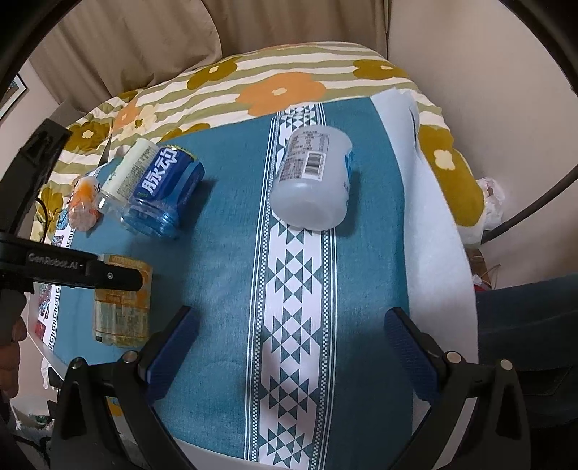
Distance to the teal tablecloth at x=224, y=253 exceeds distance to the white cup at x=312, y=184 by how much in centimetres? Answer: 5.6cm
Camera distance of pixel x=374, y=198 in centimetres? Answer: 19.6cm
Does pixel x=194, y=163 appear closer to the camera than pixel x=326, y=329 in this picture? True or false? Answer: false
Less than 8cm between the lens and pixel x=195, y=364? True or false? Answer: false
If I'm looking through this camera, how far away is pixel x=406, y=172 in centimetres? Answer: 17.6cm
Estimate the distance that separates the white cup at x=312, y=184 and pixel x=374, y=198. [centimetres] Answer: 8.2cm
